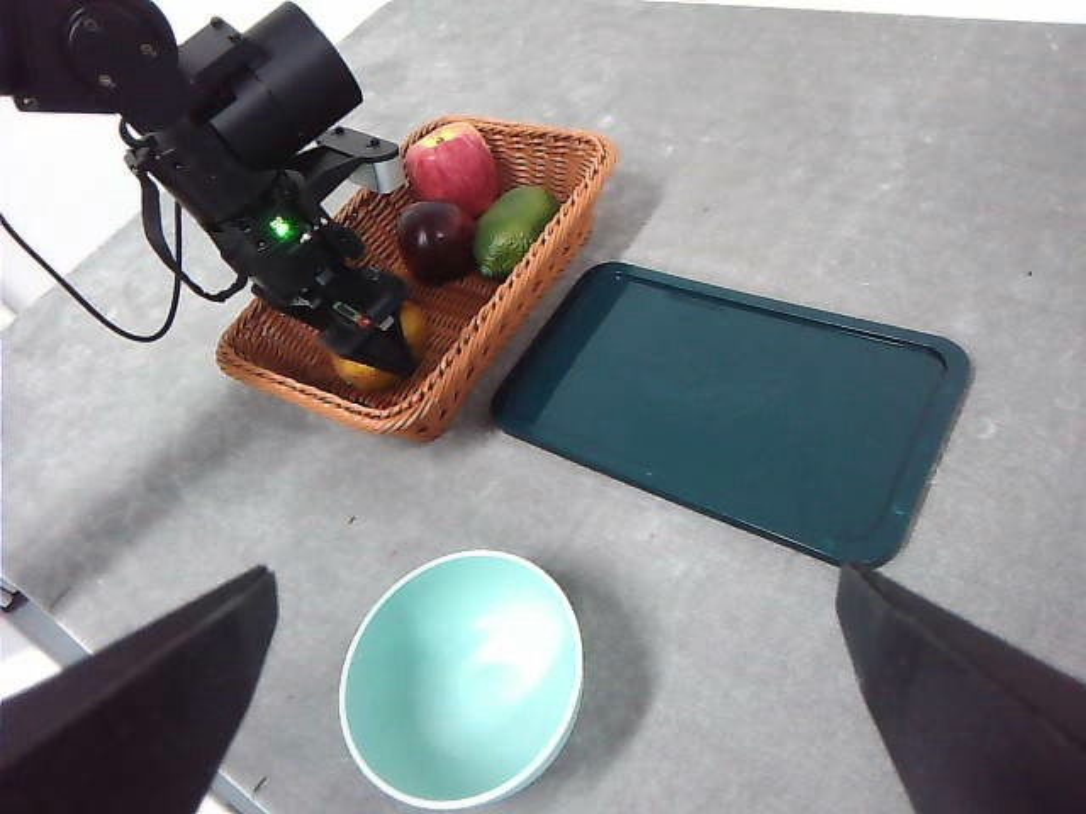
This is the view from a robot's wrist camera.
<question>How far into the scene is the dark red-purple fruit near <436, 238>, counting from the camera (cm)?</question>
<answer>Around 55.3 centimetres.</answer>
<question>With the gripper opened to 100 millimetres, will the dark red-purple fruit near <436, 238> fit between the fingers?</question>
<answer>yes</answer>
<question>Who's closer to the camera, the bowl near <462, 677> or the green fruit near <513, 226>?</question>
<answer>the bowl</answer>
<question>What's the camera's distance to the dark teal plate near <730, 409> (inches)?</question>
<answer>The camera is 18.5 inches from the dark teal plate near <730, 409>.</answer>
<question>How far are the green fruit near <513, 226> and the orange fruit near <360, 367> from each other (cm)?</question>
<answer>Roughly 14.6 centimetres.</answer>
